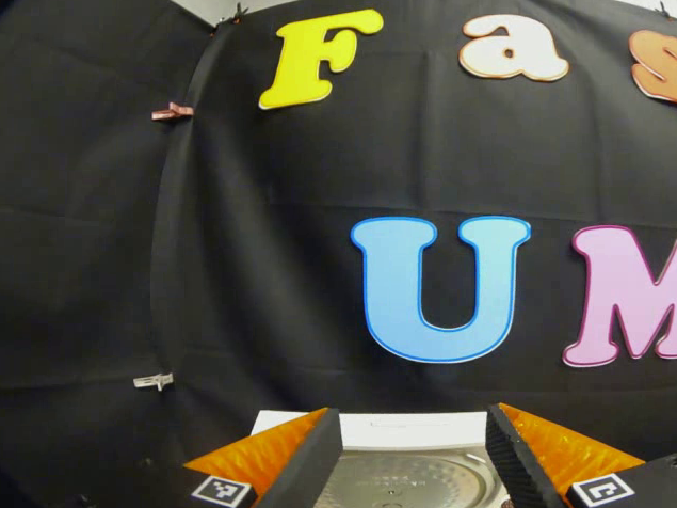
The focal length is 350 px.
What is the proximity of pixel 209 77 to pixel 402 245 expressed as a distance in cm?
76.4

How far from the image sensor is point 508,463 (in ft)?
0.308

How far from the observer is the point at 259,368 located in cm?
70.0

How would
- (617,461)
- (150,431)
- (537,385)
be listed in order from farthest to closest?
(150,431), (537,385), (617,461)

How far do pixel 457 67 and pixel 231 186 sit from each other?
1.876 feet

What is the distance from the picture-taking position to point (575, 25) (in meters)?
0.480

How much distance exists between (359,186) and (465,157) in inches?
8.26

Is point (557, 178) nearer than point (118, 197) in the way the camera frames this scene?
Yes

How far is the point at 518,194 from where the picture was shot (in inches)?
21.22

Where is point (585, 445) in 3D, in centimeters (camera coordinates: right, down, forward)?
(8.1, 7.8, 7.7)

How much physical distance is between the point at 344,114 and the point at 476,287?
473 millimetres

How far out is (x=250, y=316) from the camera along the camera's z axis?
0.708 m

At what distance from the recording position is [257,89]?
0.741 metres

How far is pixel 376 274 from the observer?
62.2 cm

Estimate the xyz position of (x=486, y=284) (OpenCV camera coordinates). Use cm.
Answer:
(25.7, 6.2, 55.3)

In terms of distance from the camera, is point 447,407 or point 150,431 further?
point 150,431

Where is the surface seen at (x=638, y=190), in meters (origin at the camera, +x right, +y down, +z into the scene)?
(0.549, -0.139, 0.443)

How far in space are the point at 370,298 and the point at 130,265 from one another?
1.855 ft

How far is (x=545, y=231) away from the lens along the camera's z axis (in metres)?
0.519

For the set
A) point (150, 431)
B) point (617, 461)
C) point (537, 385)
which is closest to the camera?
point (617, 461)

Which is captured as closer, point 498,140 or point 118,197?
point 498,140

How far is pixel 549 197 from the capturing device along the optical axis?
1.698 feet

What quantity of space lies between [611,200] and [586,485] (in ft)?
2.055
